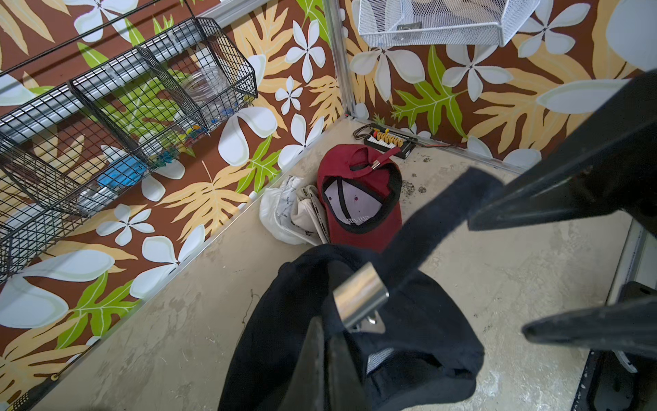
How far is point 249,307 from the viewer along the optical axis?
0.492m

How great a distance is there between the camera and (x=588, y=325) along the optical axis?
0.236ft

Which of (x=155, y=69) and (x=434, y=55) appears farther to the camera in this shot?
(x=434, y=55)

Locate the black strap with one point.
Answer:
(437, 220)

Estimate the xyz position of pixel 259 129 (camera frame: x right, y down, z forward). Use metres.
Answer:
(-0.188, -0.191, 0.651)

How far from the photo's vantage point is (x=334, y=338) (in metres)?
0.081

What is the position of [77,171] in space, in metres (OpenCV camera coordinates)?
(-0.455, -0.052, 0.421)

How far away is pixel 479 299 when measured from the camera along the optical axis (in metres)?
0.398

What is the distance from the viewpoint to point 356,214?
531mm

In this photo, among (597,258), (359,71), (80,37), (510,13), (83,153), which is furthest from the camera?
(359,71)

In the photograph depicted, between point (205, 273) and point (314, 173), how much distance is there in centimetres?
38.0

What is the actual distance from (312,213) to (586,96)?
1.735ft

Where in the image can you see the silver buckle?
(359, 297)

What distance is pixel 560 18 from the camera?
37.0 centimetres

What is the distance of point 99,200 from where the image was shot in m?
0.347

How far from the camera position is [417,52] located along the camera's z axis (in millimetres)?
569

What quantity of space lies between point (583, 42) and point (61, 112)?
2.737 ft

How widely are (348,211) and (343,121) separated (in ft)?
1.271
